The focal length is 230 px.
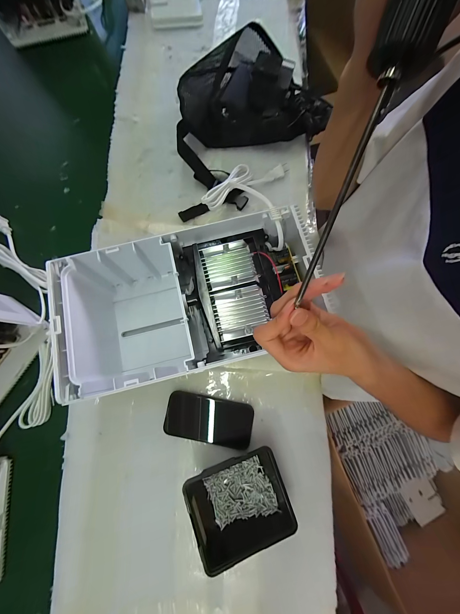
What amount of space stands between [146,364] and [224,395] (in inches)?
5.91

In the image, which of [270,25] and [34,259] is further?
[270,25]

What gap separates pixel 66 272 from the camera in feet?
1.02

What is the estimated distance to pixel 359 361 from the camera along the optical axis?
8.77 inches

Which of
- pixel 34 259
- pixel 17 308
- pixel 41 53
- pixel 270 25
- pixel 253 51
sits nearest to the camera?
pixel 17 308

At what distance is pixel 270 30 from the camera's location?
0.83 metres

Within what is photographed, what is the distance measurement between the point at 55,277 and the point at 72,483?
0.33 metres

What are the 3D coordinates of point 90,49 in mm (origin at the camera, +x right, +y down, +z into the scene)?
(-447, -821, 749)

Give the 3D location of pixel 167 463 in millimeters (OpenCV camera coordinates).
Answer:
(-109, 269, 385)

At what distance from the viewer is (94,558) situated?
33.7 cm

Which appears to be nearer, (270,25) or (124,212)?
(124,212)

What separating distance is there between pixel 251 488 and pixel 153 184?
62.1 cm

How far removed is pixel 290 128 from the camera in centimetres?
48.1

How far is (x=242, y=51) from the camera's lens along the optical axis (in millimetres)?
527

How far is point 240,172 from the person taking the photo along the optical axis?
0.48 metres

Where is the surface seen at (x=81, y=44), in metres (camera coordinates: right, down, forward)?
(-0.461, -0.810, 0.726)

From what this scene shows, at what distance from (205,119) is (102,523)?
745 mm

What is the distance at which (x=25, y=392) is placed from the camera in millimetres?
437

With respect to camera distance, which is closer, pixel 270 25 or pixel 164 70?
pixel 164 70

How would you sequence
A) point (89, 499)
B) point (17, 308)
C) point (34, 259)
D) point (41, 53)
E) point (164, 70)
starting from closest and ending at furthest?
point (89, 499)
point (17, 308)
point (34, 259)
point (164, 70)
point (41, 53)

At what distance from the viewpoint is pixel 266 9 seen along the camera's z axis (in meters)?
0.77

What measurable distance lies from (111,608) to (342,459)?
84.4 centimetres

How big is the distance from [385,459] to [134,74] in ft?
4.93
